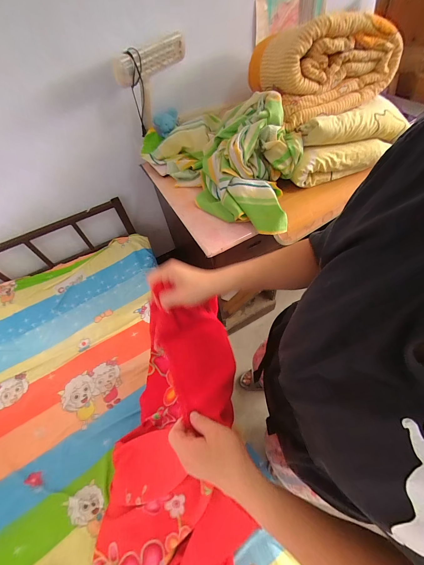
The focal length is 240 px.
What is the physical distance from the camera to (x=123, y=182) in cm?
132.3

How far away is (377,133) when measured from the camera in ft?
2.782

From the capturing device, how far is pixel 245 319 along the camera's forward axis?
1.576 meters

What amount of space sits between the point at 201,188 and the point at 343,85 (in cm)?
60.5

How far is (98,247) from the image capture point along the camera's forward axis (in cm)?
144.2

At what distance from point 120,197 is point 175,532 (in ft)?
4.749

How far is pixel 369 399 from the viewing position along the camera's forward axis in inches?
8.46

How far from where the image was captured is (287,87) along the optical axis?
0.834 meters

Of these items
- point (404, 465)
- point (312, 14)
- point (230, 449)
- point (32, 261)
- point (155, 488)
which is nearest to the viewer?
point (404, 465)

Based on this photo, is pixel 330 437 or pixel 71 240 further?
pixel 71 240

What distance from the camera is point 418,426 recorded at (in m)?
0.180

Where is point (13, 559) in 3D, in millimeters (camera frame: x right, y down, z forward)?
(-569, 795, 701)

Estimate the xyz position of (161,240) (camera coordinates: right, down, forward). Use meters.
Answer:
(-0.370, -0.310, 1.805)

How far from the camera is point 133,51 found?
2.764 feet

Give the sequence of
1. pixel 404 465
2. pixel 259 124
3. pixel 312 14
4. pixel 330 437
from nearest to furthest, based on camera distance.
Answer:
pixel 404 465 → pixel 330 437 → pixel 259 124 → pixel 312 14

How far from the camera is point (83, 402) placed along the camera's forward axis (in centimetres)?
93.5

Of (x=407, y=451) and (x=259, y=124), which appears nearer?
(x=407, y=451)

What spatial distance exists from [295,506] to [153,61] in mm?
1295

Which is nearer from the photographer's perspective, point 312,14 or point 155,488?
point 155,488

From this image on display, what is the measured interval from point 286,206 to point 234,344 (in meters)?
0.951

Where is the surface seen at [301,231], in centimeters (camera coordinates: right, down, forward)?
(33.6, -19.1, 91.4)

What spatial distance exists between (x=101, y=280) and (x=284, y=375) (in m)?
1.192

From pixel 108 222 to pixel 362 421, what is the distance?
1.392m
